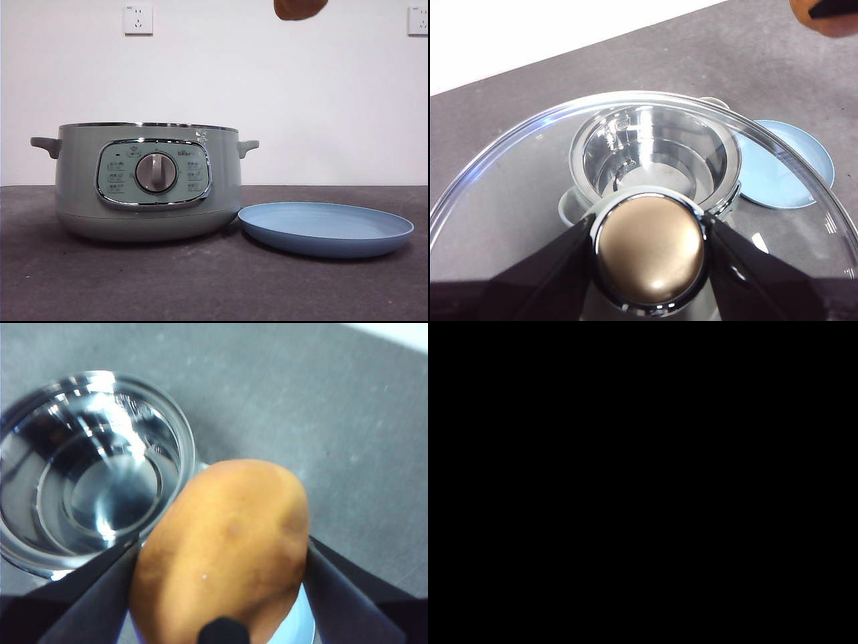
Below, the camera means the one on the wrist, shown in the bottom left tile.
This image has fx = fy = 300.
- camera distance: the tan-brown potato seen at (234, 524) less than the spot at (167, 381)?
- yes
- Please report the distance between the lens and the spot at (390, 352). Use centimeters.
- The spot at (390, 352) sits about 55.1 centimeters away.
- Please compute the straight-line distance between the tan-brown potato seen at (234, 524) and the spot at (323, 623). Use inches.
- roughly 1.9 inches
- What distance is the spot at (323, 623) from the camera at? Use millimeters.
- It's about 105 millimeters away.
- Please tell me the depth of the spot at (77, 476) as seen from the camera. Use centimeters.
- Its depth is about 42.0 centimeters.
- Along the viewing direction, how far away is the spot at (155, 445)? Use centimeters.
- Approximately 41.6 centimeters.
